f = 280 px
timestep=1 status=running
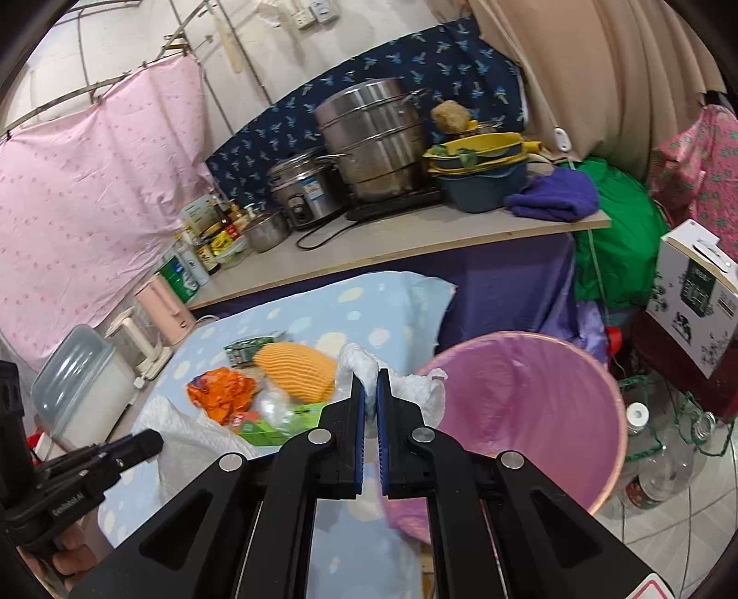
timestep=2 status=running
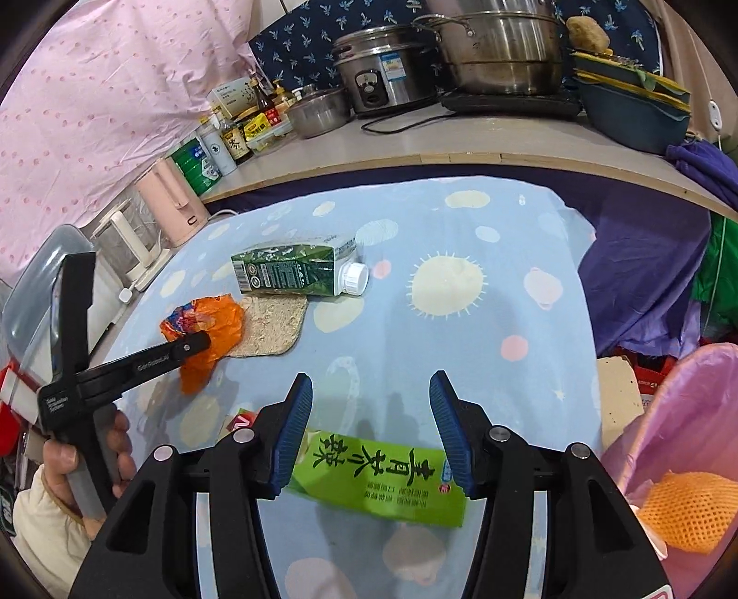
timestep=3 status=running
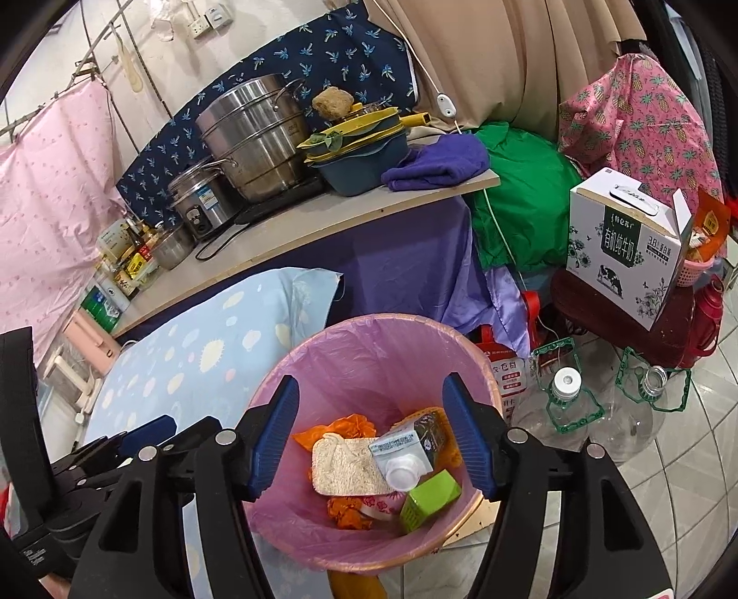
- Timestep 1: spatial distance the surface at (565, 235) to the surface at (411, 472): 26 in
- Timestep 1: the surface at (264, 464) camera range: 3 in
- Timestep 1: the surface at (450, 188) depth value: 22 in
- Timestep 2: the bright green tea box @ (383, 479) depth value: 5 in
